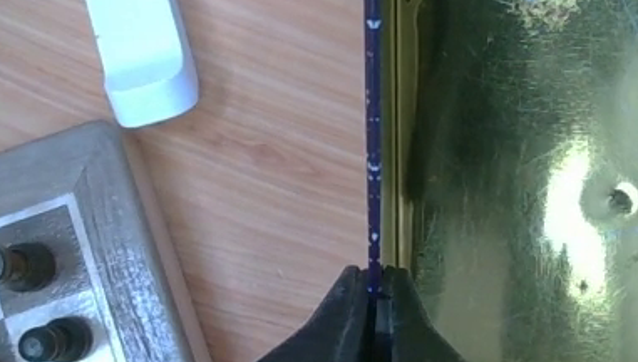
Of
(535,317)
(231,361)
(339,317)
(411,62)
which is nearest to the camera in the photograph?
(339,317)

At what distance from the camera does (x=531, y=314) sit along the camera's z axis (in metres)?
0.171

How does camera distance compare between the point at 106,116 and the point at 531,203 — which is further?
the point at 106,116

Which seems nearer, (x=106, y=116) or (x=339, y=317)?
(x=339, y=317)

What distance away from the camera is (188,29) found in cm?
29.0

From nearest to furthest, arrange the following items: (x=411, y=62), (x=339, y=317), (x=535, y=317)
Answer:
(x=339, y=317), (x=411, y=62), (x=535, y=317)

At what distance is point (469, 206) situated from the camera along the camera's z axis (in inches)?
6.38

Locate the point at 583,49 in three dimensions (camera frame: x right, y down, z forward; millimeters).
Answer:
(56, -28, 146)

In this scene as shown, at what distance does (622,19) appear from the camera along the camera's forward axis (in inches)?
5.62

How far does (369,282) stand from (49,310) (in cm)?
15.8

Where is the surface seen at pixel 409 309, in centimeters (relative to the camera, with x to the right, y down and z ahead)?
(1.5, 2.1, 11.6)

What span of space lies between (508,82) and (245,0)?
163 mm

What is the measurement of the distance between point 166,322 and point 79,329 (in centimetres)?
2.8

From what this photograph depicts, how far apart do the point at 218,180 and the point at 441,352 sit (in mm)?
194

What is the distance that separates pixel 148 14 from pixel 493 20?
0.525ft

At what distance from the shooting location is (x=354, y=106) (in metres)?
0.280

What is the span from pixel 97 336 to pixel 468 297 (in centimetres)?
13.7

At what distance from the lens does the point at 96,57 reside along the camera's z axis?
0.956ft

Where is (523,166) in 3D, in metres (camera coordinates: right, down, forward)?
(0.046, -0.003, 0.157)

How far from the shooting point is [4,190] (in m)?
0.261

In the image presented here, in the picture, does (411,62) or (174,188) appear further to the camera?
(174,188)

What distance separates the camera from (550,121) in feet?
0.501

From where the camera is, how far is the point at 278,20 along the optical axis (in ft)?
0.945
